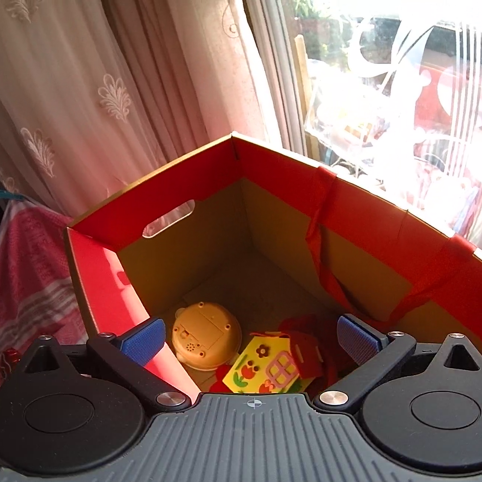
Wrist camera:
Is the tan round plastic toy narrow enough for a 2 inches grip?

no

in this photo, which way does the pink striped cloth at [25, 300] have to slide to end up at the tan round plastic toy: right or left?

right

